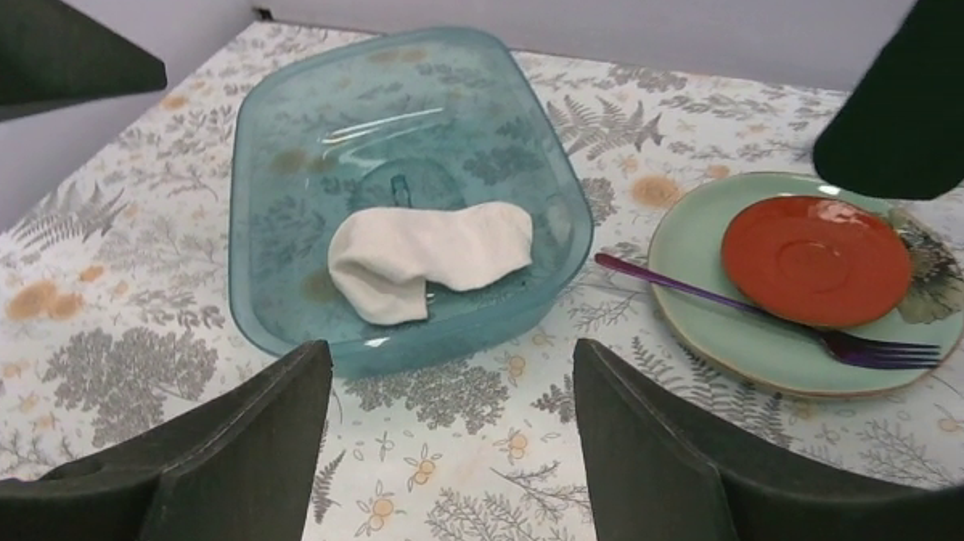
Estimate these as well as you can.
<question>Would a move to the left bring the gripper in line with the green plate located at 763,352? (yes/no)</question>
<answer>No.</answer>
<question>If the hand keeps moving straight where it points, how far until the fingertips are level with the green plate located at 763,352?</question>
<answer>Roughly 142 mm ahead of the tips.</answer>
